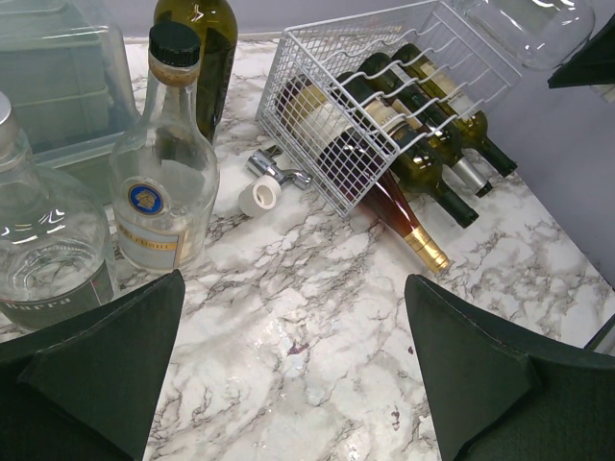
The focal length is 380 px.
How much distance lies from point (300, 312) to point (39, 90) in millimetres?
316

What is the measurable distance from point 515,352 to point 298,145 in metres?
0.480

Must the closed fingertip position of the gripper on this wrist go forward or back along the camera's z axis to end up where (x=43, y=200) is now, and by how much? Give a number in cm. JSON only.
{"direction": "forward", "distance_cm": 7.3}

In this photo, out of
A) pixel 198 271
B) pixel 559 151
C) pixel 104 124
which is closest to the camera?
pixel 104 124

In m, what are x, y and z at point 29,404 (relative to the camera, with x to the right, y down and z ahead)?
(-0.052, 0.031, 0.069)

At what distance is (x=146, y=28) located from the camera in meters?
0.565

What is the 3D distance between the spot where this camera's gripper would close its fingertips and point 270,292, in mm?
293

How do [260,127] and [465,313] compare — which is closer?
[465,313]

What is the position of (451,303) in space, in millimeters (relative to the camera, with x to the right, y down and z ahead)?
(40, 20, 108)

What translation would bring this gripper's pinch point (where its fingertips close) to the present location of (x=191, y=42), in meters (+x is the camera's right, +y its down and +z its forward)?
(-0.062, -0.130, 0.067)

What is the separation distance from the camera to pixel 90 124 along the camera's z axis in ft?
1.054

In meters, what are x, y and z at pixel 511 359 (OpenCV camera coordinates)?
(0.038, 0.024, 0.071)

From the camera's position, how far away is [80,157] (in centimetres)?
31.3

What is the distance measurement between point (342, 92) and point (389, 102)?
21.2 cm

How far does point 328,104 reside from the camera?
50.1 cm

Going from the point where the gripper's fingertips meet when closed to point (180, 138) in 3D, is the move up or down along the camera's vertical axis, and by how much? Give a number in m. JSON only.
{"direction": "up", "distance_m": 0.087}

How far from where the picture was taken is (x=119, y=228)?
13.14 inches

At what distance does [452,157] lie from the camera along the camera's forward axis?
1.974 feet

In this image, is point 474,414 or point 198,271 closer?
point 474,414

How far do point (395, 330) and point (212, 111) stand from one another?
334mm

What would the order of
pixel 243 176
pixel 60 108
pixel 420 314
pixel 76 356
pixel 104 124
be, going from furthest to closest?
pixel 243 176 → pixel 104 124 → pixel 60 108 → pixel 420 314 → pixel 76 356

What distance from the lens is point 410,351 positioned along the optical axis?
0.463 m

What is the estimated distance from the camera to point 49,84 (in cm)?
27.3

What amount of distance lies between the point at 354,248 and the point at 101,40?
356 mm

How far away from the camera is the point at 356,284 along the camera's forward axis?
48.2 cm

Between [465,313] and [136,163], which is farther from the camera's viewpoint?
[136,163]

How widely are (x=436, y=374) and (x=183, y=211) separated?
0.807 ft
